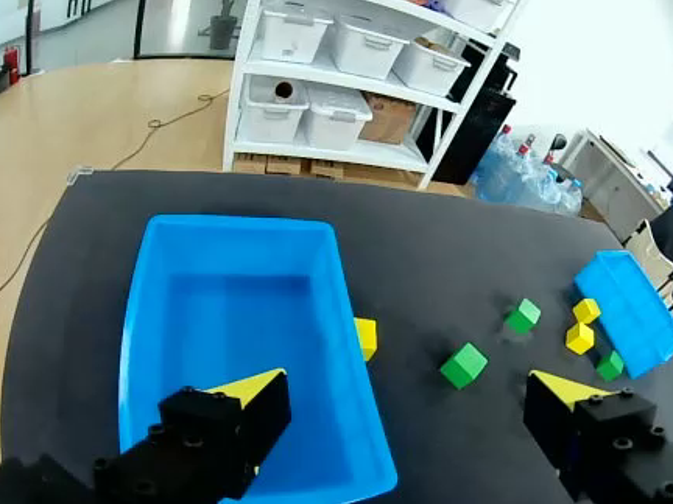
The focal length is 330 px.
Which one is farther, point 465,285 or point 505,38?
point 505,38

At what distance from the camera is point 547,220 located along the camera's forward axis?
590 millimetres

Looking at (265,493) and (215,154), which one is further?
(215,154)

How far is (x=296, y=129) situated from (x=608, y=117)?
104.98 inches

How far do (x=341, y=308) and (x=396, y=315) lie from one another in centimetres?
11.1

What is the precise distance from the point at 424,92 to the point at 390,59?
25.6cm

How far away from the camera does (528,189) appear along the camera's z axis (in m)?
1.594

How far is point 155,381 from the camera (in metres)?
0.221

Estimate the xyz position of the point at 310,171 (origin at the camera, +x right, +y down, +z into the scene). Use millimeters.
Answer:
(-143, -415, 1681)

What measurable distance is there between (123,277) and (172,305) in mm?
70

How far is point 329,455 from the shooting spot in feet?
0.748

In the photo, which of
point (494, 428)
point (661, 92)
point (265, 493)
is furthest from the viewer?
point (661, 92)

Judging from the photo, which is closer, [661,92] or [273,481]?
[273,481]

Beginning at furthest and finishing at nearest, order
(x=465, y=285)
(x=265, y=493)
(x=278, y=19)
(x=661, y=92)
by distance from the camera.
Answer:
(x=661, y=92)
(x=278, y=19)
(x=465, y=285)
(x=265, y=493)

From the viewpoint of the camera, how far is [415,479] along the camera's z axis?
0.223 metres

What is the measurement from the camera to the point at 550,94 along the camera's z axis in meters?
1.885

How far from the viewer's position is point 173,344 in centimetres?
25.7

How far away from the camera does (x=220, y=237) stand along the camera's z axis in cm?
28.0

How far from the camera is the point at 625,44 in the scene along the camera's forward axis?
4.734 feet

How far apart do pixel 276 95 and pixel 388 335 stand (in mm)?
1316

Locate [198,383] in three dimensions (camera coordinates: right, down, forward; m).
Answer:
(-0.120, 0.106, 0.242)

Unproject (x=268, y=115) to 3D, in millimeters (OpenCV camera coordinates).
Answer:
(-331, -613, 1393)

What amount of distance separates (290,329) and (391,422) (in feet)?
0.409
